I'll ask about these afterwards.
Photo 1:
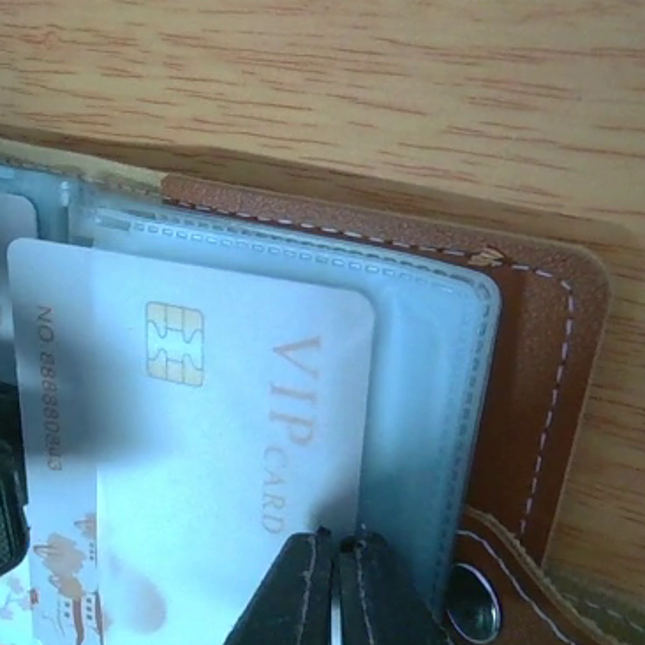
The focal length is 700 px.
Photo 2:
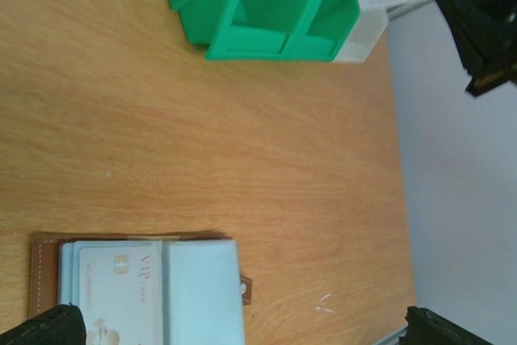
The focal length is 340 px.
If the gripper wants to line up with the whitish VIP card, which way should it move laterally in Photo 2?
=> Left.
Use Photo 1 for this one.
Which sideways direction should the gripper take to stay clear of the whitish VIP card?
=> Right.
